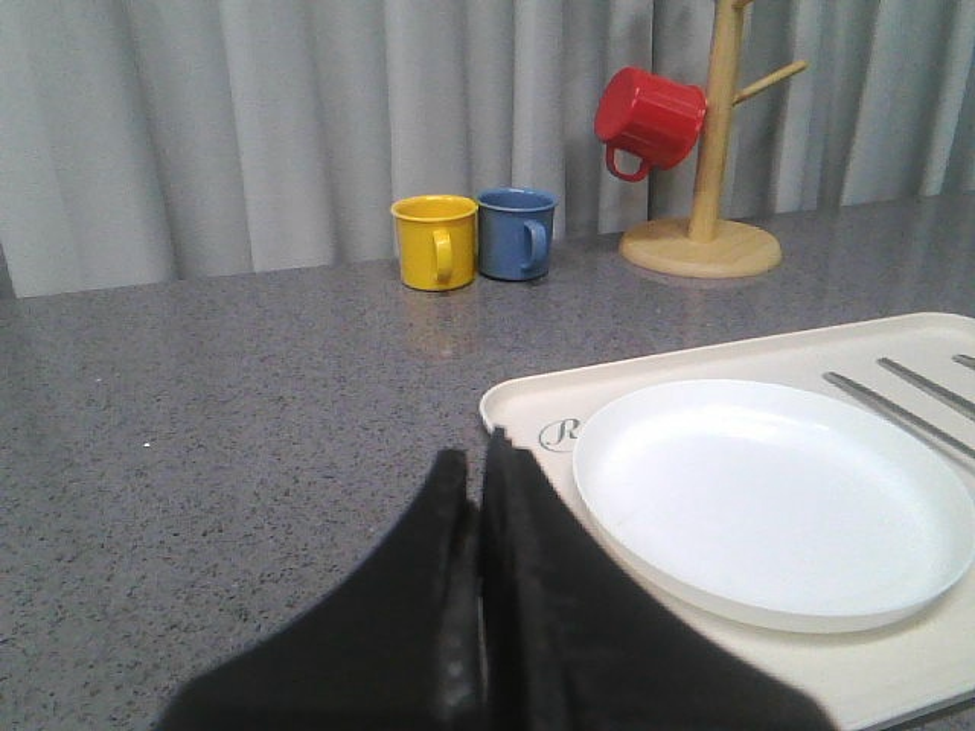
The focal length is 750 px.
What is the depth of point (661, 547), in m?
0.344
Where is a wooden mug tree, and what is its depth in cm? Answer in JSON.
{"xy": [709, 247], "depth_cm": 70.4}
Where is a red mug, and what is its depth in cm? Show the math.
Location: (648, 114)
Edges: (598, 113), (693, 143)
Apparent size = √((693 − 598)² + (143 − 113)²) = 100 px
Physical size ≈ 8.7 cm
Distance = focal length × physical size ÷ apparent size = 750 × 8.7 ÷ 100 = 65.2 cm
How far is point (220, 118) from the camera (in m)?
0.644
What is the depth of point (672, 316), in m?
0.592
